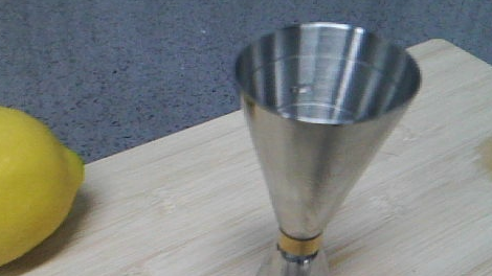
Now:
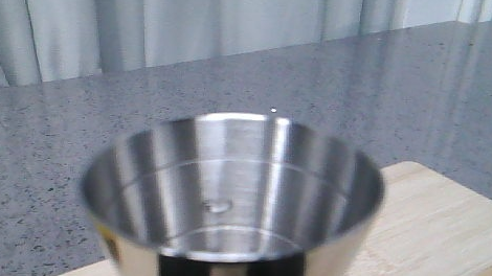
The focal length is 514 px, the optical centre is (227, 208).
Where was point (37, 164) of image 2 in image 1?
[97, 48]
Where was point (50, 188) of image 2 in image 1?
[114, 71]
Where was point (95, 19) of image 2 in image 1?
out of view
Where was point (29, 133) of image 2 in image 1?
[84, 17]
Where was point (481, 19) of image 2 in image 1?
out of view
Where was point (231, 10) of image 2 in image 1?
out of view
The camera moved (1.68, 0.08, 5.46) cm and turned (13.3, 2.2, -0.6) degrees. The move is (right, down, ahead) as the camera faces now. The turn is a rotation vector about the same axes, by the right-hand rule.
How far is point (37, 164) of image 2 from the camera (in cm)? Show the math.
Same point in image 1: (97, 48)
Lens distortion: small
Without the rotation = (97, 48) rotated by (-13.3, -2.2, 0.6) degrees = (83, 170)
Shift in x = 83 − 37 = 46 px
Pixels from centre = 83 − 227 = -144 px
Depth = (focal length × move right − pixels from centre × move ahead) ÷ shift = (514 × 1.68 − (-144) × 5.46) ÷ 46 = (863.52 − (-786.24)) ÷ 46 = 1649.76 ÷ 46 = 35.9 cm
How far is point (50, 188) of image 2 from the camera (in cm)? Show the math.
Same point in image 1: (114, 71)
Lens distortion: small
Without the rotation = (114, 71) rotated by (-13.3, -2.2, 0.6) degrees = (98, 192)
Shift in x = 98 − 50 = 48 px
Pixels from centre = 98 − 227 = -129 px
Depth = (focal length × move right − pixels from centre × move ahead) ÷ shift = (514 × 1.68 − (-129) × 5.46) ÷ 48 = (863.52 − (-704.34)) ÷ 48 = 1567.86 ÷ 48 = 32.7 cm
